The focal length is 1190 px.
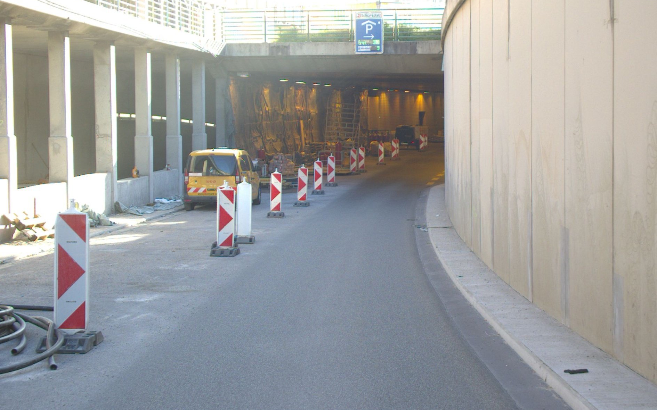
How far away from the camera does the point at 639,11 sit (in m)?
8.55

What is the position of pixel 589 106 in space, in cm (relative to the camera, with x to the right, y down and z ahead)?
(228, -86, 1041)

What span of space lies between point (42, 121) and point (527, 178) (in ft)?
91.8

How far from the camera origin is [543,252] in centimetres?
1317

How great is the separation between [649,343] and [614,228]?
1293 mm

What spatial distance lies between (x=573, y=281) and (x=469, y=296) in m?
3.85

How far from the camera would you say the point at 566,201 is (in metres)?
11.6

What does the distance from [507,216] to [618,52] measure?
7.66 metres

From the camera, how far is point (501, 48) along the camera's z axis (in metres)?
17.3

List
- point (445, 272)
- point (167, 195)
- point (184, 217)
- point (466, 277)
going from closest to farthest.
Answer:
point (466, 277)
point (445, 272)
point (184, 217)
point (167, 195)

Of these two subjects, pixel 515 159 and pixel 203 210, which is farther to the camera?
pixel 203 210

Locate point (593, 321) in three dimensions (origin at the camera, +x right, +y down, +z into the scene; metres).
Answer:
(2.33, 1.02, 10.47)

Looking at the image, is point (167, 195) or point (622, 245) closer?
point (622, 245)

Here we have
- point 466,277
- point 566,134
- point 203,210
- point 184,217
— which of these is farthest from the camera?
point 203,210

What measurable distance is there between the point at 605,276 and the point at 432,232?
684 inches

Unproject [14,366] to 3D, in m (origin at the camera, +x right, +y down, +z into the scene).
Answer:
(-2.53, 1.29, 9.59)

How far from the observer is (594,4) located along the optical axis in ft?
33.3

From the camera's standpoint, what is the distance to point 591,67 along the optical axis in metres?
10.4

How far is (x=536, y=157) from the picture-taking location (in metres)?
13.5

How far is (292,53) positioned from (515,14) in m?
30.5

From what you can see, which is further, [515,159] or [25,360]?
[515,159]

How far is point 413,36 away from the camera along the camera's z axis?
47681 millimetres

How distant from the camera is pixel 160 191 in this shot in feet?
117
